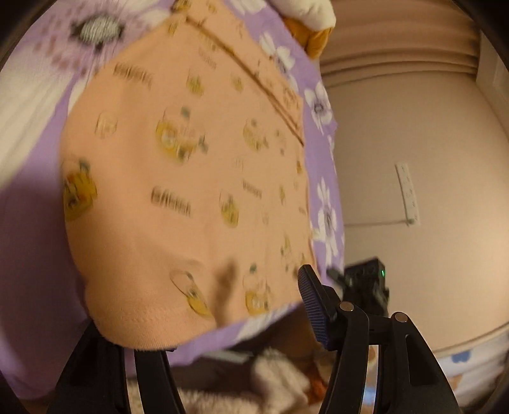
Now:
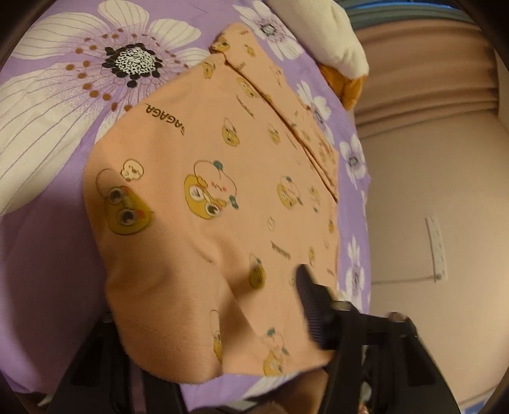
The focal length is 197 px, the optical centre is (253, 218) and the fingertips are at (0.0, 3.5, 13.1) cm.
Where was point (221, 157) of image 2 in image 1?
[187, 105]
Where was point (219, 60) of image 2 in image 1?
[180, 18]
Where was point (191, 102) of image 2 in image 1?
[156, 59]
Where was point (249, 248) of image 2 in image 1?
[221, 187]
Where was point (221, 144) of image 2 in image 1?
[187, 93]
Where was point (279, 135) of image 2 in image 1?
[242, 83]
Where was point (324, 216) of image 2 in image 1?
[291, 157]
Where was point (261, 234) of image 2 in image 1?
[231, 175]
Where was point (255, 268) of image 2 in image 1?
[228, 206]
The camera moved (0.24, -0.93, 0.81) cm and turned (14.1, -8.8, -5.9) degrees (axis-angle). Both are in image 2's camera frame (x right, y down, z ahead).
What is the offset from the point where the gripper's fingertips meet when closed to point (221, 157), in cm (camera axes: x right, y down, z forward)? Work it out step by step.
Same point in image 1: (187, 105)
Lens distortion: too large to triangulate
Depth ≈ 13.1 cm
Right of the camera ≈ -2.3 cm
Down from the camera ≈ -4.2 cm
Offset = (right, down, depth) - fingertips = (-2.3, -4.2, 13.1) - (0.0, 3.5, 13.1) = (-2.3, -7.7, 0.0) cm
Between the fingers? no
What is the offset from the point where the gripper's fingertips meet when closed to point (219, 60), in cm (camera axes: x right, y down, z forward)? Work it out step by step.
Same point in image 1: (180, 18)
Lens distortion: too large to triangulate
Depth ≈ 15.4 cm
Right of the camera ≈ -3.6 cm
Down from the camera ≈ -16.5 cm
Offset = (right, down, depth) - fingertips = (-3.6, -16.5, 15.4) - (0.0, 3.5, 13.1) = (-3.6, -20.0, 2.3) cm
Between the fingers? no
